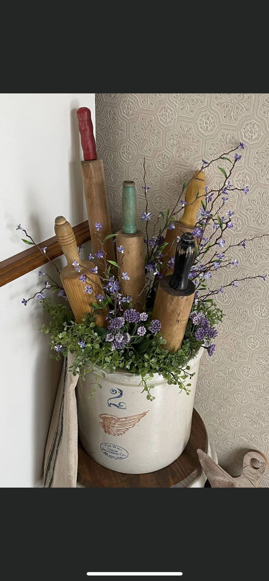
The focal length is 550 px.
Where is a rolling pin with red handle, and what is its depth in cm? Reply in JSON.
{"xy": [94, 189], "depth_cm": 116.1}
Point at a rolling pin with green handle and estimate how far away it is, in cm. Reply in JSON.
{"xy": [131, 250], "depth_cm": 112.4}
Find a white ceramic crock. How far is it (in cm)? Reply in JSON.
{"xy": [135, 420], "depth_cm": 115.9}
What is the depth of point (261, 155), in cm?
112.6
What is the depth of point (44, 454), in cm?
136.7
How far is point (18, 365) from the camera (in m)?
1.185
